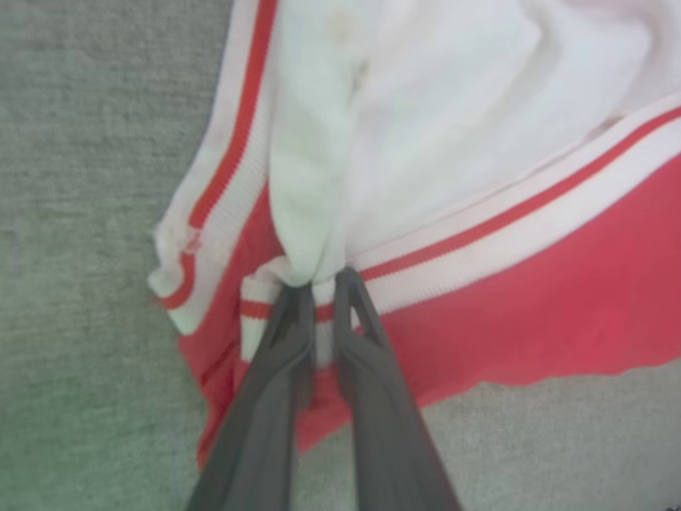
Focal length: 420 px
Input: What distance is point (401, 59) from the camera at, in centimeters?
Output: 8.9 centimeters
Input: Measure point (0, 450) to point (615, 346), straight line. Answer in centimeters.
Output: 17.2 centimeters
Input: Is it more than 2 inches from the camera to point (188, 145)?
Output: yep
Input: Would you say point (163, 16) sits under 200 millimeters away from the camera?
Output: yep
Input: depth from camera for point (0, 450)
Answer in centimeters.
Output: 8.2 centimeters
